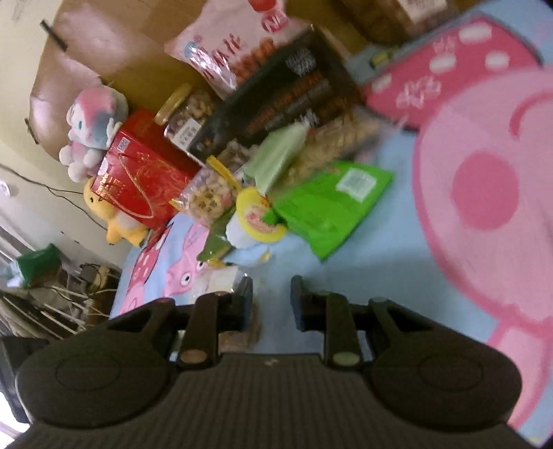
- Give me the depth of pixel [99, 212]. A rough figure will do.
- 21 inches.
- If I drew a straight line from pixel [178, 204] to pixel [281, 433], how long would it be? A rough figure will do.
- 12 inches.
- Depth difference? pixel [178, 204] vs. pixel [281, 433]. A rough figure will do.
- 10 inches.
- distance from pixel [262, 289] to pixel [158, 256]? A rough figure will do.
- 13 inches.
- Work out how far pixel [405, 87] is from pixel [278, 274]. A rough figure will do.
- 8 inches.
- I want to know how far pixel [405, 87] is from the camera. A rough figure will do.
- 7 inches.
- How far is pixel [278, 274] from where the picture was taken? A rough figure will do.
- 7 inches.
